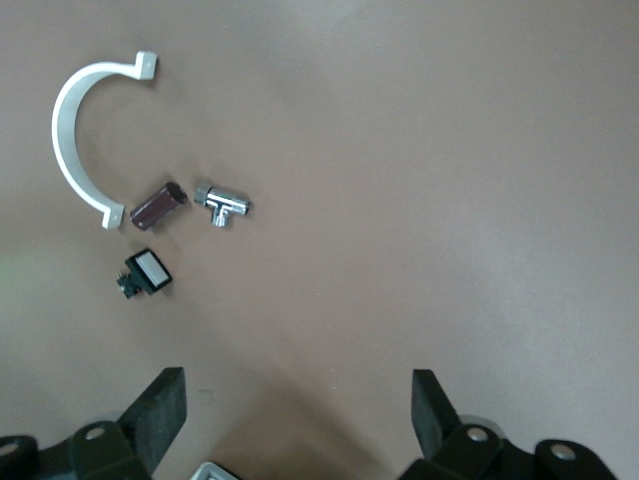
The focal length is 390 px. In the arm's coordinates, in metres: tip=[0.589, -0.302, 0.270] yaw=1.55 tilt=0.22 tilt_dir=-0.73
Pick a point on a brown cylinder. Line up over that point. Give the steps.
Brown cylinder: pixel (158, 205)
Going straight down, the gripper lands at: (348, 238)
Error right in the picture ≈ -0.209 m
Error up in the picture ≈ 0.039 m
Picture right, in the arm's axes = (cos(yaw), sin(yaw)) = (cos(1.55), sin(1.55)) = (0.021, 1.000)
Picture up, in the arm's axes = (-sin(yaw), cos(yaw)) = (-1.000, 0.021)
Move = error right × picture right + error up × picture up = -0.209 × (0.021, 1.000) + 0.039 × (-1.000, 0.021) = (-0.043, -0.208) m
New position = tip + move = (0.589, -0.302) + (-0.043, -0.208) = (0.546, -0.510) m
Length of the move = √((-0.043)² + (-0.208)²) = 0.212 m
Lined up to begin with (within 0.02 m)? 0.212 ≥ 0.02, so no
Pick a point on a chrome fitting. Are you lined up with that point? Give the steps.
Chrome fitting: pixel (221, 202)
Going straight down, the gripper lands at: (348, 238)
Error right in the picture ≈ -0.137 m
Error up in the picture ≈ 0.041 m
Picture right, in the arm's axes = (cos(yaw), sin(yaw)) = (cos(1.55), sin(1.55)) = (0.021, 1.000)
Picture up, in the arm's axes = (-sin(yaw), cos(yaw)) = (-1.000, 0.021)
Move = error right × picture right + error up × picture up = -0.137 × (0.021, 1.000) + 0.041 × (-1.000, 0.021) = (-0.044, -0.136) m
New position = tip + move = (0.589, -0.302) + (-0.044, -0.136) = (0.545, -0.438) m
Length of the move = √((-0.044)² + (-0.136)²) = 0.143 m
Lined up (within 0.02 m)? 0.143 ≥ 0.02, so no
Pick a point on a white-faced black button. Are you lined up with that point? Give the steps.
White-faced black button: pixel (148, 272)
Going straight down, the gripper lands at: (348, 238)
Error right in the picture ≈ -0.232 m
Error up in the picture ≈ -0.040 m
Picture right, in the arm's axes = (cos(yaw), sin(yaw)) = (cos(1.55), sin(1.55)) = (0.021, 1.000)
Picture up, in the arm's axes = (-sin(yaw), cos(yaw)) = (-1.000, 0.021)
Move = error right × picture right + error up × picture up = -0.232 × (0.021, 1.000) + (-0.040) × (-1.000, 0.021) = (0.035, -0.233) m
New position = tip + move = (0.589, -0.302) + (0.035, -0.233) = (0.624, -0.535) m
Length of the move = √(0.035² + (-0.233)²) = 0.236 m
Lined up (within 0.02 m)? 0.236 ≥ 0.02, so no
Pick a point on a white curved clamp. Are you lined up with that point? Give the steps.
White curved clamp: pixel (71, 150)
Going straight down, the gripper lands at: (348, 238)
Error right in the picture ≈ -0.320 m
Error up in the picture ≈ 0.100 m
Picture right, in the arm's axes = (cos(yaw), sin(yaw)) = (cos(1.55), sin(1.55)) = (0.021, 1.000)
Picture up, in the arm's axes = (-sin(yaw), cos(yaw)) = (-1.000, 0.021)
Move = error right × picture right + error up × picture up = -0.320 × (0.021, 1.000) + 0.100 × (-1.000, 0.021) = (-0.107, -0.318) m
New position = tip + move = (0.589, -0.302) + (-0.107, -0.318) = (0.482, -0.620) m
Length of the move = √((-0.107)² + (-0.318)²) = 0.336 m
Lined up (within 0.02 m)? 0.336 ≥ 0.02, so no
